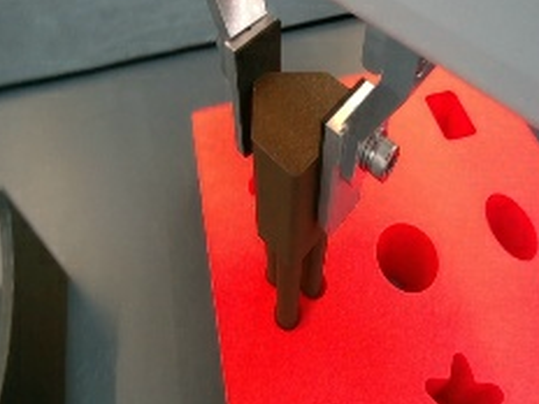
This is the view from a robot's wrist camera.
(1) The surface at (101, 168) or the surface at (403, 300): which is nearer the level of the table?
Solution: The surface at (101, 168).
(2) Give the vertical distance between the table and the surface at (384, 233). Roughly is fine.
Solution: 5 centimeters.
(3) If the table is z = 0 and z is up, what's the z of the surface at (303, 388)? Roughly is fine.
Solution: 5 centimeters.
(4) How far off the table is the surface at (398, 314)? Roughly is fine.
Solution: 5 centimeters.
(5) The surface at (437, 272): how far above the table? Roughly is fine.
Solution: 5 centimeters.
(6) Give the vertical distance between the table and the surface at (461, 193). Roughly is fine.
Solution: 5 centimeters.
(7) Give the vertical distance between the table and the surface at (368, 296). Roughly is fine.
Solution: 5 centimeters.
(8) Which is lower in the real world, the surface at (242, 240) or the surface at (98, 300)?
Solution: The surface at (98, 300).
